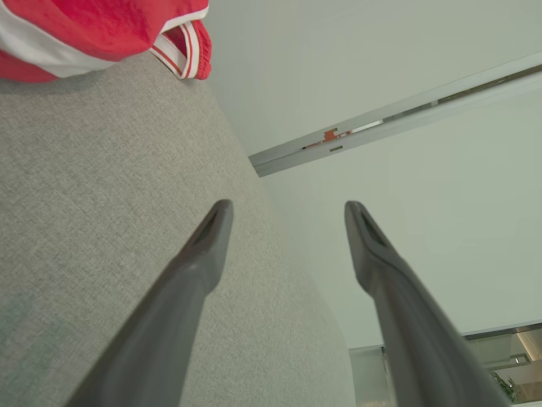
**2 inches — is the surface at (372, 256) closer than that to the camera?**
no

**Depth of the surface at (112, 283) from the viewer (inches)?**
7.0 inches

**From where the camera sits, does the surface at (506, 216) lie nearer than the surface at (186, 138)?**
no

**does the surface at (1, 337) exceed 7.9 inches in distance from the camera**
no

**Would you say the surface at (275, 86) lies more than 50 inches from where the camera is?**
no

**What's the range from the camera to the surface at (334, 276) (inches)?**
39.7 inches

